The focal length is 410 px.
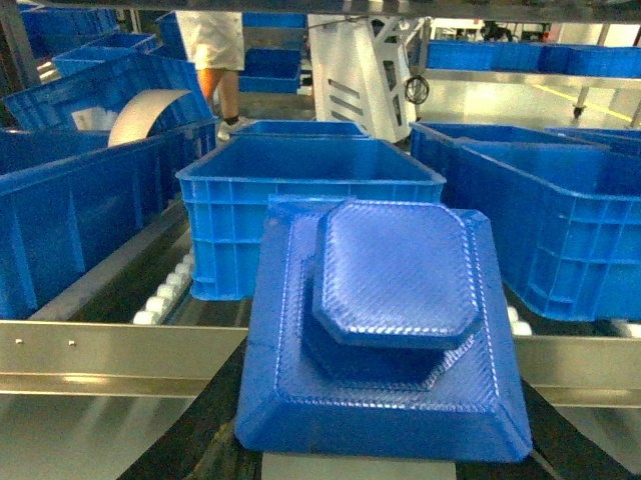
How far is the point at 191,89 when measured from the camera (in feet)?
3.597

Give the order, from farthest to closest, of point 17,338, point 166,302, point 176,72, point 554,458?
1. point 176,72
2. point 166,302
3. point 17,338
4. point 554,458

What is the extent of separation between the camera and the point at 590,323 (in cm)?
56.9

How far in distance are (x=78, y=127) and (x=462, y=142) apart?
32.59 inches

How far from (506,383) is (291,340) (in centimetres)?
3.4

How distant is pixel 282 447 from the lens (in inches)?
2.44

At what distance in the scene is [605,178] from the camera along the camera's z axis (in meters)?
0.843

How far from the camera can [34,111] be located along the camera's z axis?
887 millimetres

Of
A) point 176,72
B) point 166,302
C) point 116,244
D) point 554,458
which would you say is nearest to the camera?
point 554,458

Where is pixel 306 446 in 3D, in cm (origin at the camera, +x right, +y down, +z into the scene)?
(-0.3, 3.0, 6.1)

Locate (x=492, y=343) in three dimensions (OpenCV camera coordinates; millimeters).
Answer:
(26, 15, 65)

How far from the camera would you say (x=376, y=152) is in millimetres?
879

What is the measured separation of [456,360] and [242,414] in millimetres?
34

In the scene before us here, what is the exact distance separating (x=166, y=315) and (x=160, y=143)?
0.431 m

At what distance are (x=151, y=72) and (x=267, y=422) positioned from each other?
1007mm

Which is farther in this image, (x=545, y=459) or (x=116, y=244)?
(x=116, y=244)

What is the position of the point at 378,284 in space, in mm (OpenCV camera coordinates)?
(7, 5, 61)

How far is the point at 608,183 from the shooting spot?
32.82 inches

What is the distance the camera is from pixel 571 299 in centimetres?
49.5

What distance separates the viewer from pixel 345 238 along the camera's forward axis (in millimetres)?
64

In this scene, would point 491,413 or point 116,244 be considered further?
point 116,244

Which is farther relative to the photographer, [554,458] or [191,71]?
[191,71]

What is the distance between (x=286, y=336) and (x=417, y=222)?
0.093 feet
